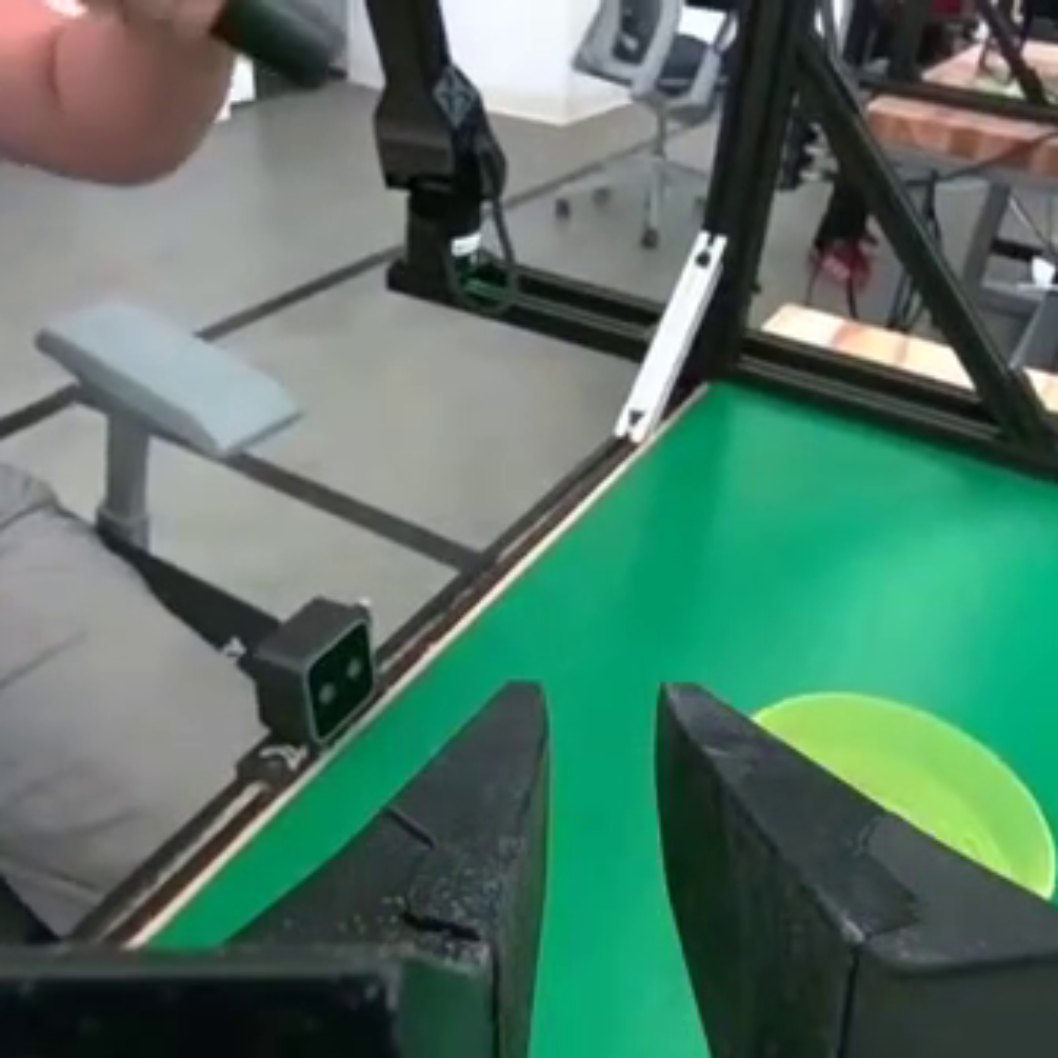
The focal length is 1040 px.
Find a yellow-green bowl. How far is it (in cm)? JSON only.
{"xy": [920, 769], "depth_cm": 42.6}
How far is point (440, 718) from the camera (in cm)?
48.3
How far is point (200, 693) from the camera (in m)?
0.532
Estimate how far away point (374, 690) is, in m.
0.492
